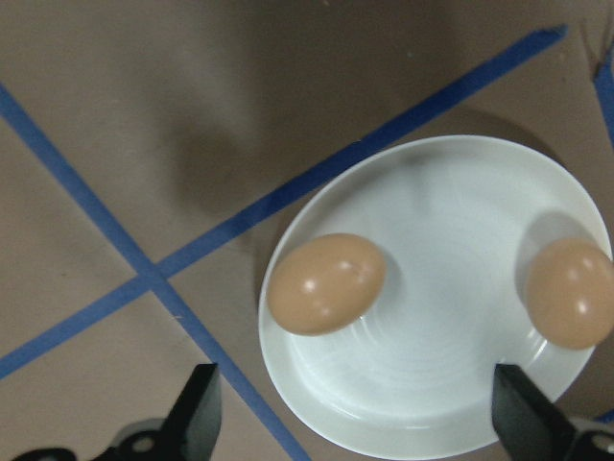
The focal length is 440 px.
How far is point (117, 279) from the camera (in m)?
0.221
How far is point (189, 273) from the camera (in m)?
0.223
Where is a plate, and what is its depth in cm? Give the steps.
Location: (441, 316)
Opposite edges: (284, 400), (586, 192)
Apparent size = sqrt((586 - 284)^2 + (400 - 192)^2) = 367 px
True size ≈ 18.2 cm
Distance = focal length * true size / apparent size = 440 * 18.2 / 367 = 21.8 cm
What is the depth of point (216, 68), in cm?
19.0
